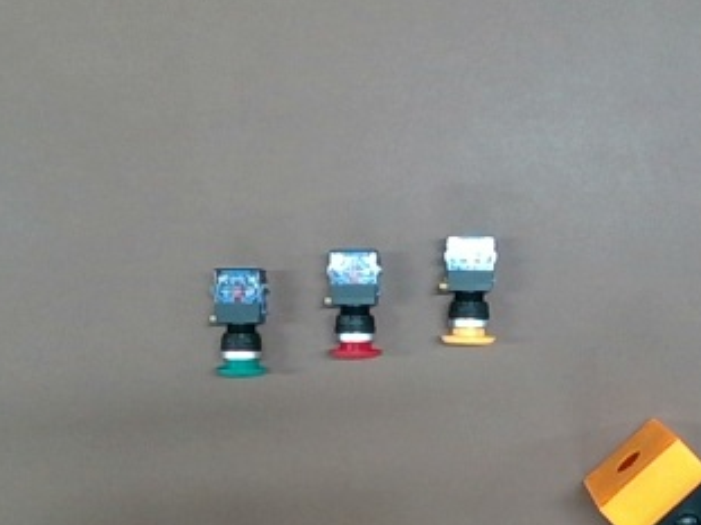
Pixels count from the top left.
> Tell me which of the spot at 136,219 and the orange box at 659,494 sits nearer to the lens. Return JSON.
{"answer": "orange box at 659,494"}
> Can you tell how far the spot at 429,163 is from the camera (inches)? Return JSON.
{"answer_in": 25.5}
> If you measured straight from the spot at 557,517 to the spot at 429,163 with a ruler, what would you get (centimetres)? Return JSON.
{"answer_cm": 28.5}
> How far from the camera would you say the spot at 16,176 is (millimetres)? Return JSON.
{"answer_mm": 681}
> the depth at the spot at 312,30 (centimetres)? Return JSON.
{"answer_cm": 65.4}
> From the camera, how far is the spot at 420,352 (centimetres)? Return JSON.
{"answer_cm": 65.2}
